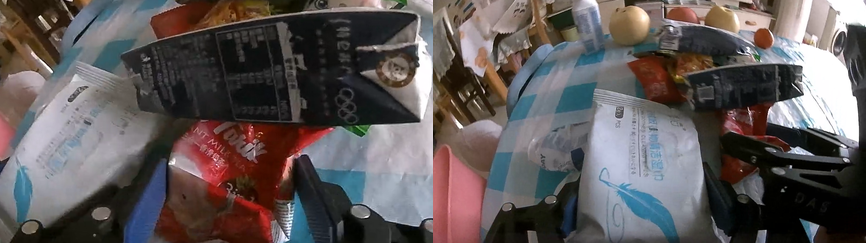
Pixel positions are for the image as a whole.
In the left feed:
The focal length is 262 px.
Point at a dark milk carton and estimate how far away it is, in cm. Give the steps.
Location: (275, 69)
Endpoints: (270, 16), (274, 123)
Apparent size = √((274 - 270)² + (123 - 16)²) = 107 px
Actual size ≈ 3.6 cm
Distance from the camera = focal length · actual size / apparent size = 262 · 3.6 / 107 = 8.8 cm
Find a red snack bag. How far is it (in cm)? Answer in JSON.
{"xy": [228, 189], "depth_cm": 10.5}
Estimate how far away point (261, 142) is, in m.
0.113
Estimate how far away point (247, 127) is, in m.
0.115
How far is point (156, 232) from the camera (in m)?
0.124
